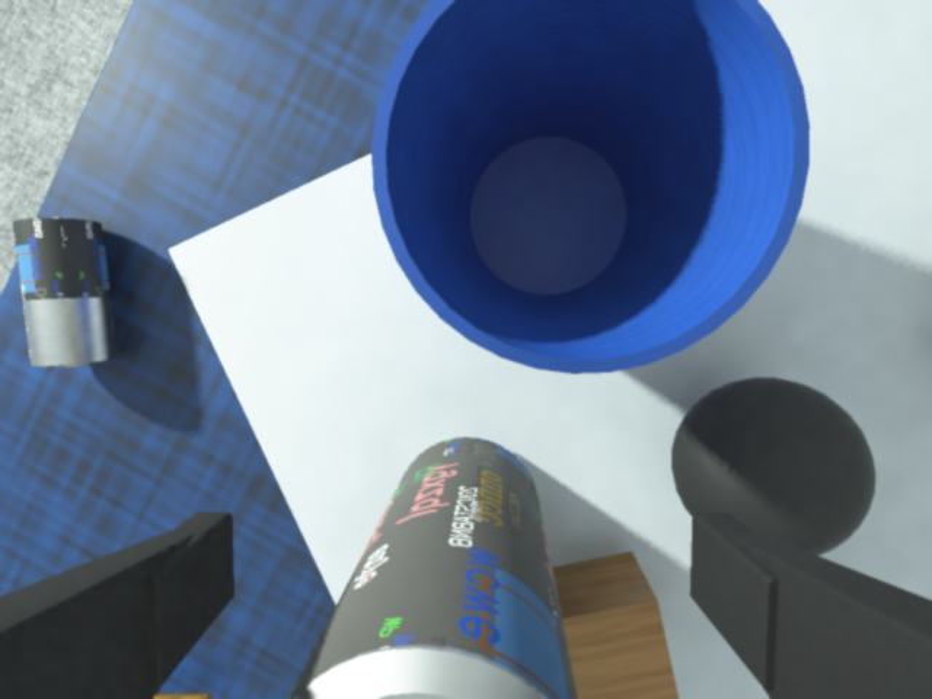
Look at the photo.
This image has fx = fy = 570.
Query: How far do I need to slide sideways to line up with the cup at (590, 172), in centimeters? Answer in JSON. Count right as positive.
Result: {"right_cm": 4.4}
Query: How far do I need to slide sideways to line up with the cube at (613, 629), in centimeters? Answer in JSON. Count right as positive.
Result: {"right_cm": 4.8}
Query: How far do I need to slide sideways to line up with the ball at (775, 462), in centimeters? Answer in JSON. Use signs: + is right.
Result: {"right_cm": 8.5}
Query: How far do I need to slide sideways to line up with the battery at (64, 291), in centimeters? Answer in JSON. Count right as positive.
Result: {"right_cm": -13.5}
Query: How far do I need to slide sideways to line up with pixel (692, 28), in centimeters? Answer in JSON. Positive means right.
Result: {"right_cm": 4.9}
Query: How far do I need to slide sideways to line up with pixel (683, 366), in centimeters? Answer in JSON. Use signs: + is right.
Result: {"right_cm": 8.0}
